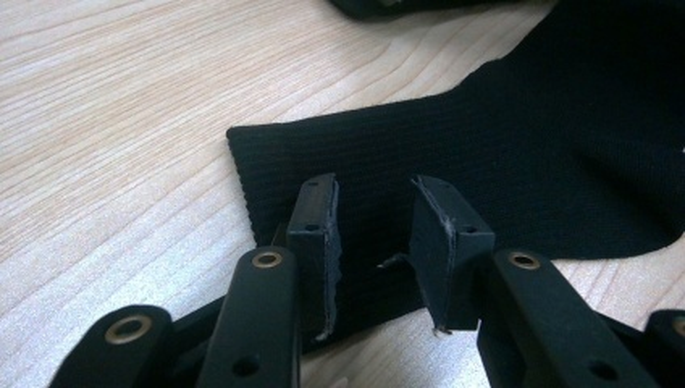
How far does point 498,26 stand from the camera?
0.561 ft

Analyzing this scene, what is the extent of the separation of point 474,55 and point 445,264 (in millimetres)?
124

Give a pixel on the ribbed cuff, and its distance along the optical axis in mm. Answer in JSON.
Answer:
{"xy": [566, 122], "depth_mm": 137}

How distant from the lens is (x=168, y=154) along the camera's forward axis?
0.122 m

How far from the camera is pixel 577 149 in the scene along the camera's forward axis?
0.129m

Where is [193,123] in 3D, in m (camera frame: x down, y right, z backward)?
(-0.026, -0.055, -0.128)

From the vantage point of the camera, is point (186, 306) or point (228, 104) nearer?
point (186, 306)

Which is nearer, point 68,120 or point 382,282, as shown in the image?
point 382,282

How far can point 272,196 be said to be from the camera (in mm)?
103

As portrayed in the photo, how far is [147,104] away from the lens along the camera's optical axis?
13.0cm

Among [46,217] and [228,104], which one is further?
[228,104]

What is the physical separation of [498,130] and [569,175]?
0.029 metres

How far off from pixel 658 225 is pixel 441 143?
0.083 meters

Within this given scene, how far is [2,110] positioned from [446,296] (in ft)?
0.518

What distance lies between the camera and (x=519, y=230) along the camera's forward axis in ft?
0.353

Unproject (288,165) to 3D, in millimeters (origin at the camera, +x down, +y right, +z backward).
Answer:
(-9, -17, -108)

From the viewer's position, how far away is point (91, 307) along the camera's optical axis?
0.098 m

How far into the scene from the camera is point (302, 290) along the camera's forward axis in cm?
7.2
